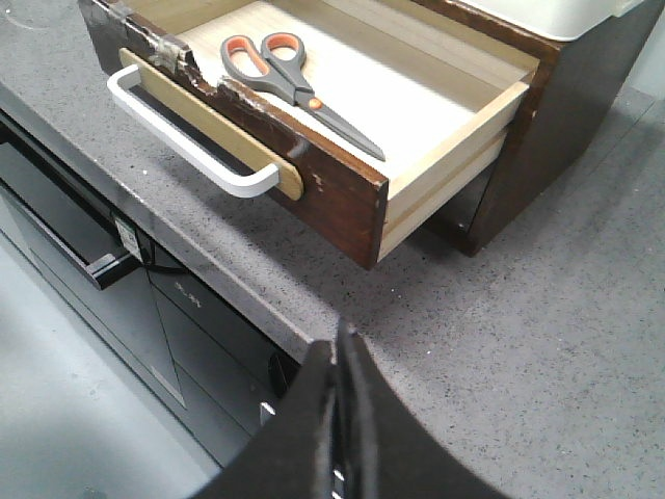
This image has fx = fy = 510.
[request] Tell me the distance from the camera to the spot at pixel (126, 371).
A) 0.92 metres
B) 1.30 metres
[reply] B
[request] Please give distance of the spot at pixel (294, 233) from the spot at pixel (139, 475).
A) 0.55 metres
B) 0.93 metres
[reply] B
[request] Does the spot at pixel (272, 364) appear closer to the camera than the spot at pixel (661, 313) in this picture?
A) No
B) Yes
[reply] A
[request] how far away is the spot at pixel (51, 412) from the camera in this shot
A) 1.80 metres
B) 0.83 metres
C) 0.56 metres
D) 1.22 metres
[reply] D
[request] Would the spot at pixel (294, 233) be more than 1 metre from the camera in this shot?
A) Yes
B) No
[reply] B
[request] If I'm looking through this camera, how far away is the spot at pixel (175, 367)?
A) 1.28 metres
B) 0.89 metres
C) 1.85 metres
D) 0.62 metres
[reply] B
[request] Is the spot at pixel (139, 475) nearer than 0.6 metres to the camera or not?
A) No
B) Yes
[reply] A
